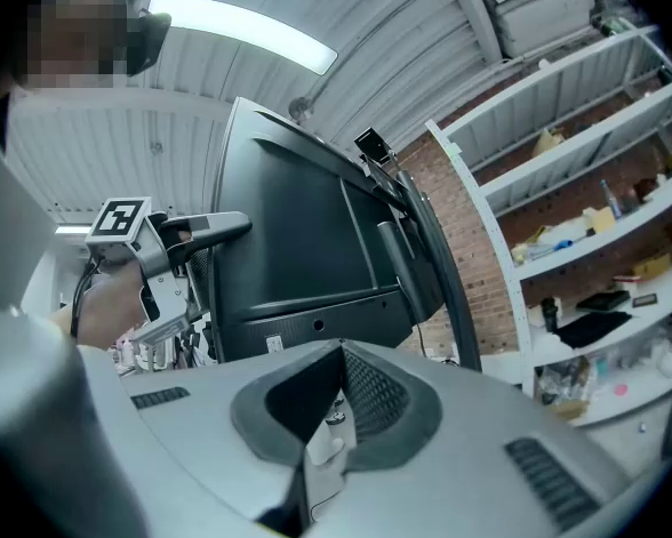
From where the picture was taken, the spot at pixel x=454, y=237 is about 128.4 cm away.
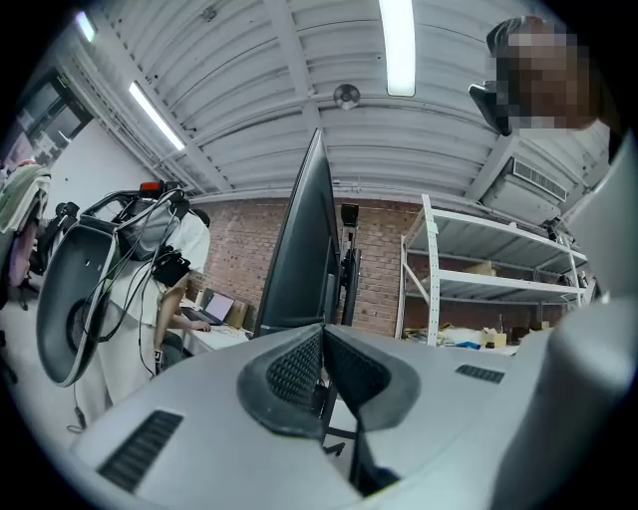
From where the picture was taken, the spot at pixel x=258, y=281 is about 164.3 cm away.
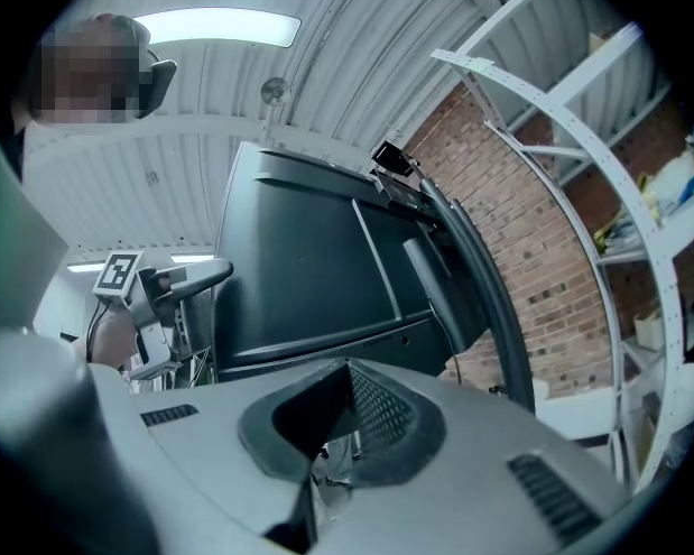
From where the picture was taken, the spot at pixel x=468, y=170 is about 87.6 cm away.
